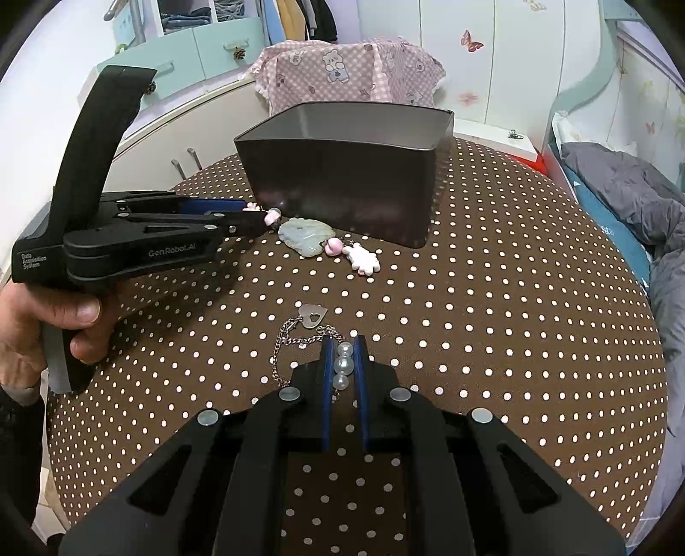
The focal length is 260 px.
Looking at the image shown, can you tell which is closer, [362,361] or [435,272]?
[362,361]

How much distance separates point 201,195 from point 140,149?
0.54 metres

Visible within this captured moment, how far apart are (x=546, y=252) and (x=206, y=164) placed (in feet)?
2.99

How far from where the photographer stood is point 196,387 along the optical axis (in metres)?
0.12

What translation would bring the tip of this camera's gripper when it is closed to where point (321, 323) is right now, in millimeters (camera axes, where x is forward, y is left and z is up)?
(11, 12, 12)

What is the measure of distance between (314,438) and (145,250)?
0.10 m

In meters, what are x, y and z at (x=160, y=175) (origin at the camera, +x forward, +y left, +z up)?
(0.597, 0.528, 0.302)

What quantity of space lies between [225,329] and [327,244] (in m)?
0.08

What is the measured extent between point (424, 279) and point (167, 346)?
165 mm

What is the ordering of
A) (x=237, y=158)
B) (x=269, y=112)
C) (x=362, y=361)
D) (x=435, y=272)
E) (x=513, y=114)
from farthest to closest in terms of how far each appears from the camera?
(x=513, y=114) > (x=269, y=112) > (x=237, y=158) > (x=435, y=272) > (x=362, y=361)

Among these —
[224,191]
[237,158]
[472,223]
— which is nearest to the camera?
[472,223]

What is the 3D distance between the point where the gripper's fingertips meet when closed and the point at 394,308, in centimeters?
3.7

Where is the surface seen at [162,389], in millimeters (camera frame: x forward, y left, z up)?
(120, 106, -65)

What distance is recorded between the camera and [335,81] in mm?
730

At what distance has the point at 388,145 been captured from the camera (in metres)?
0.12

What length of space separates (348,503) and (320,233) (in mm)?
157

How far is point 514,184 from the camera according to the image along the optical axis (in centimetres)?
20.4

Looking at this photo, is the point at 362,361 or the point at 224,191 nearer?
the point at 362,361

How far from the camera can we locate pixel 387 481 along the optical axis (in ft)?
0.28

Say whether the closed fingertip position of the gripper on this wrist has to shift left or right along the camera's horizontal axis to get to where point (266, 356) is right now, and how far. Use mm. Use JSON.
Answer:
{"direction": "left", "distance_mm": 40}

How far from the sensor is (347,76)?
27.49 inches

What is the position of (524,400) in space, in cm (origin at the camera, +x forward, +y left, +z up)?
(9.6, -9.0, -6.0)

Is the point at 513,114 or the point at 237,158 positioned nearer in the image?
the point at 237,158

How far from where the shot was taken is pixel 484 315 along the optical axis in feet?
0.43

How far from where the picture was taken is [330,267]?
16.5 cm

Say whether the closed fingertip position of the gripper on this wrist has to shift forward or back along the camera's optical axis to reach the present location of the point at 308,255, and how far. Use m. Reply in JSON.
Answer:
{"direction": "forward", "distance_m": 0.041}

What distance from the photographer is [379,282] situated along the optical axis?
154mm
